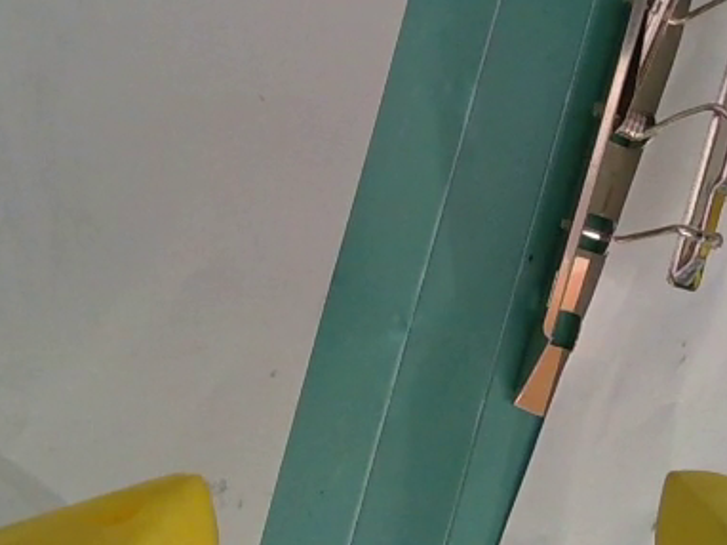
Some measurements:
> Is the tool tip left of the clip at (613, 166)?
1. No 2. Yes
2.
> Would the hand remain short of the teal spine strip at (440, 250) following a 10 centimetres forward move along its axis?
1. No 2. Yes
1.
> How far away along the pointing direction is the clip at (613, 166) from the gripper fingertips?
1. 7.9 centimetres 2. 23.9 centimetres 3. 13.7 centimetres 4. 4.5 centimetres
1.
